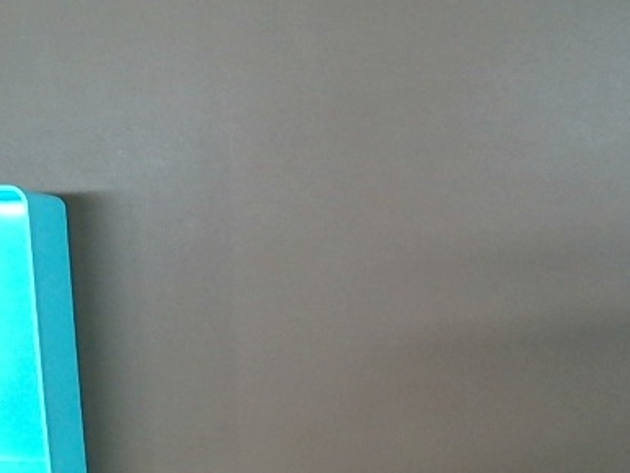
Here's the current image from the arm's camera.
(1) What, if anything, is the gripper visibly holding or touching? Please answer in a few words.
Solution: Nothing visible
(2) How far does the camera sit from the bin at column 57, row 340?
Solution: Roughly 22.5in.
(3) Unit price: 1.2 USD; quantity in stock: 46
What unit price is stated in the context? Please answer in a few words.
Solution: 1.2 USD
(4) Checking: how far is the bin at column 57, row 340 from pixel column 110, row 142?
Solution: 7.5in
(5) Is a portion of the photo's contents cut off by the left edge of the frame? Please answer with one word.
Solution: Yes
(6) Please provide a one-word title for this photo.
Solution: Container
